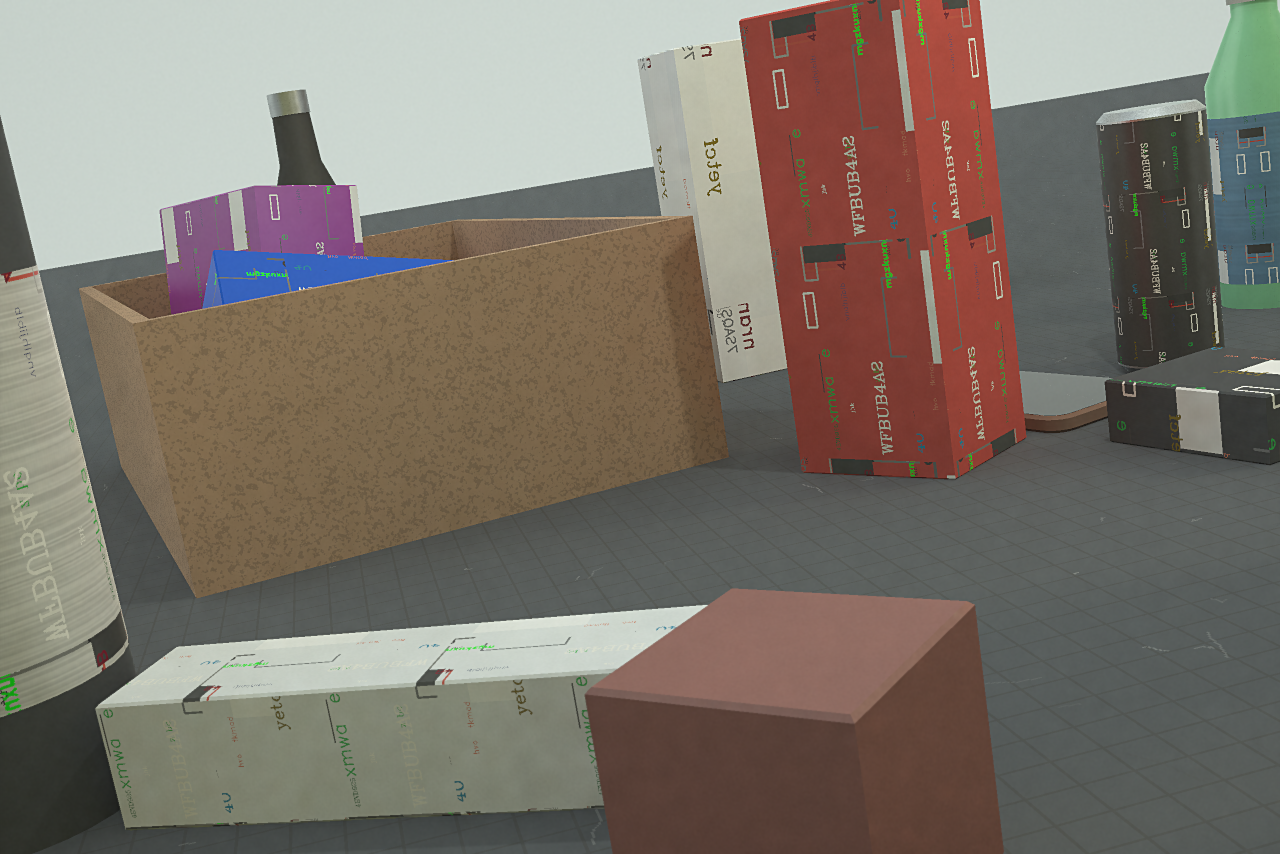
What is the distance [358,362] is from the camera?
640mm

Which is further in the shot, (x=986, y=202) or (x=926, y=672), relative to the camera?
(x=986, y=202)

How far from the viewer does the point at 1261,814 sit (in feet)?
1.045

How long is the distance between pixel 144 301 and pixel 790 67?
1.704 feet

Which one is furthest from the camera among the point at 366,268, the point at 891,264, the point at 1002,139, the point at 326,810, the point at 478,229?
the point at 1002,139

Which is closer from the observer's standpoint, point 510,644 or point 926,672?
point 926,672

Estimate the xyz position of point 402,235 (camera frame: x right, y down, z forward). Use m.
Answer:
(-0.166, -0.134, 1.018)

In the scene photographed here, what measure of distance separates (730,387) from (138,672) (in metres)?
0.449

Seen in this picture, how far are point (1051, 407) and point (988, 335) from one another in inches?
2.67

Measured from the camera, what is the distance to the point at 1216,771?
340 millimetres

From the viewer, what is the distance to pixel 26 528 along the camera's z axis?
0.395 m

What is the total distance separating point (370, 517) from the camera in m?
0.651

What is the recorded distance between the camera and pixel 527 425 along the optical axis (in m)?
0.676

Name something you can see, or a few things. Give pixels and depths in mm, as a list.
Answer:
- cube (801, 731): 265 mm
- box (371, 723): 379 mm

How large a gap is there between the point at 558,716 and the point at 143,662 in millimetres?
248

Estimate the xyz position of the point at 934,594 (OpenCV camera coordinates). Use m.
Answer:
(0.098, 0.056, 0.485)

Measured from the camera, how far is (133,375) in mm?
664

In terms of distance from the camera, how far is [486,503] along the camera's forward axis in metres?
0.672
